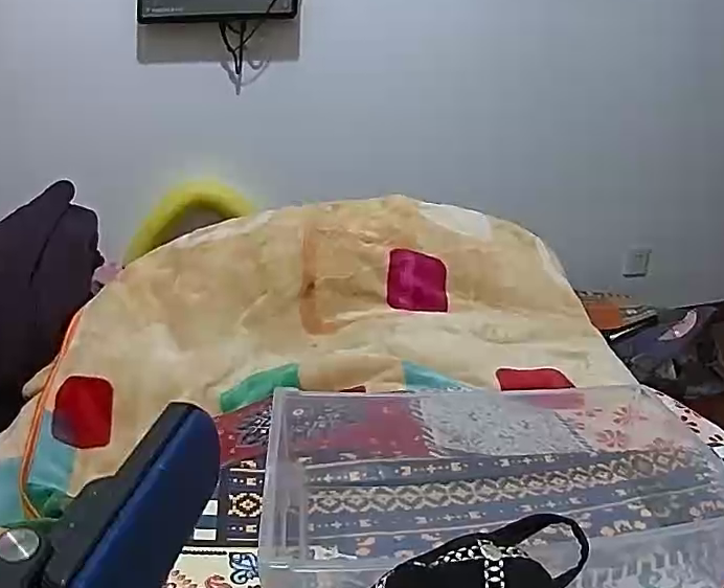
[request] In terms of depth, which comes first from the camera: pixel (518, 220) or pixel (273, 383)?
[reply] Closer: pixel (273, 383)
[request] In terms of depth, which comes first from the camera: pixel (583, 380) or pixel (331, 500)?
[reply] Closer: pixel (331, 500)
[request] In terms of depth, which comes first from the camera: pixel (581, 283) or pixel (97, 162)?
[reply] Closer: pixel (97, 162)
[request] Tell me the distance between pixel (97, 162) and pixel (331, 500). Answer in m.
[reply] About 1.40 m apart.
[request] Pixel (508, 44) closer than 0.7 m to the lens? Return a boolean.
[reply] false
